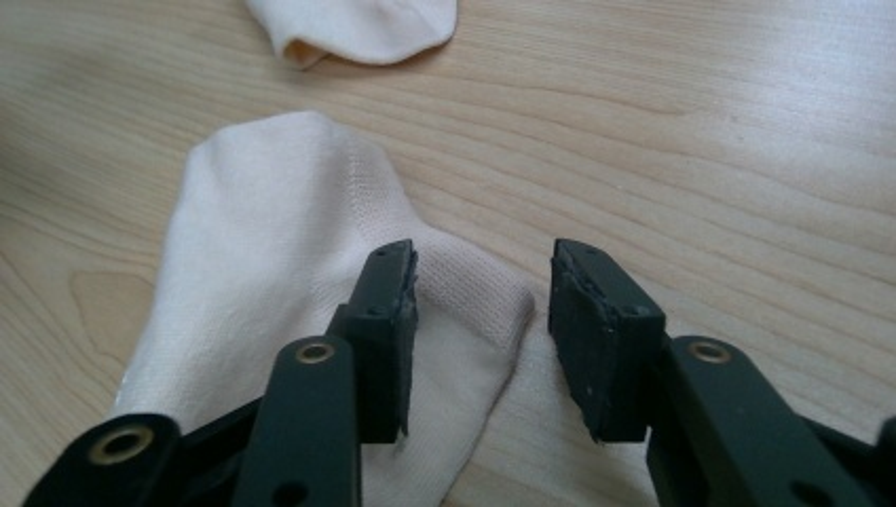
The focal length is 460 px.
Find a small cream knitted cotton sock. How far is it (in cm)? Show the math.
Pixel: (375, 32)
Opposite edges: (269, 33), (451, 33)
Span in pixels = 451 − 269 = 182 px
True span ≈ 6.7 cm
Depth = focal length × true span / span in pixels = 460 × 6.7 / 182 = 16.9 cm
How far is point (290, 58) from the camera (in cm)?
16.9
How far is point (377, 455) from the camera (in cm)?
10.2
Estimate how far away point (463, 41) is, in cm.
17.2
